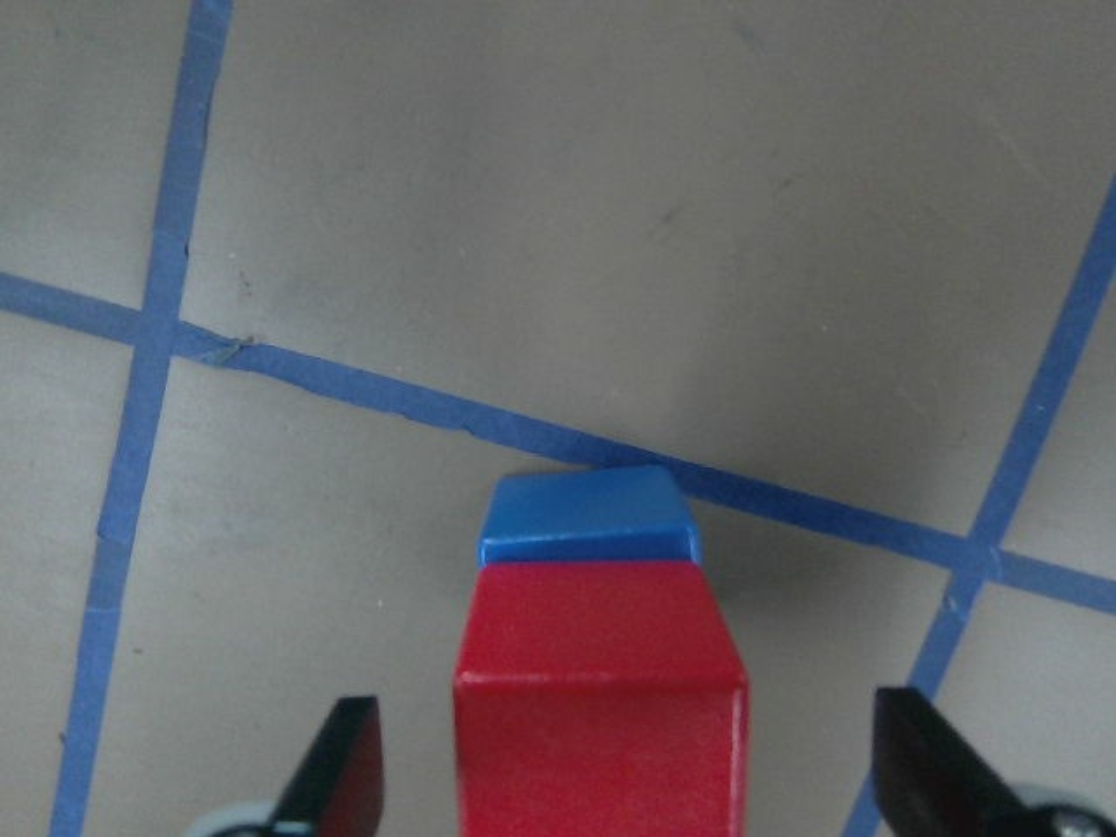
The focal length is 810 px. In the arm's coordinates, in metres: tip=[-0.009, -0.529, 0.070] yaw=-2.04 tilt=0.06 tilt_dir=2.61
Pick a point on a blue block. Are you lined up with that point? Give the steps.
Blue block: pixel (588, 520)
Where the gripper would land: (623, 715)
Error right in the picture ≈ -0.006 m
Error up in the picture ≈ 0.031 m
Picture right, in the arm's axes = (cos(yaw), sin(yaw)) = (cos(-2.04), sin(-2.04)) = (-0.452, -0.892)
Picture up, in the arm's axes = (-sin(yaw), cos(yaw)) = (0.892, -0.452)
Move = error right × picture right + error up × picture up = -0.006 × (-0.452, -0.892) + 0.031 × (0.892, -0.452) = (0.030, -0.009) m
New position = tip + move = (-0.009, -0.529) + (0.030, -0.009) = (0.021, -0.538) m
Distance to move = √(0.030² + (-0.009)²) = 0.031 m
Lined up (within 0.02 m)? 0.031 ≥ 0.02, so no
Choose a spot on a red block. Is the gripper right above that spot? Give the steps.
Red block: pixel (602, 696)
Where the gripper would land: (623, 715)
Error right in the picture ≈ -0.005 m
Error up in the picture ≈ 0.017 m
Picture right, in the arm's axes = (cos(yaw), sin(yaw)) = (cos(-2.04), sin(-2.04)) = (-0.452, -0.892)
Picture up, in the arm's axes = (-sin(yaw), cos(yaw)) = (0.892, -0.452)
Move = error right × picture right + error up × picture up = -0.005 × (-0.452, -0.892) + 0.017 × (0.892, -0.452) = (0.017, -0.003) m
New position = tip + move = (-0.009, -0.529) + (0.017, -0.003) = (0.008, -0.532) m
Distance to move = √(0.017² + (-0.003)²) = 0.017 m
Lined up (within 0.02 m)? 0.017 < 0.02, so yes
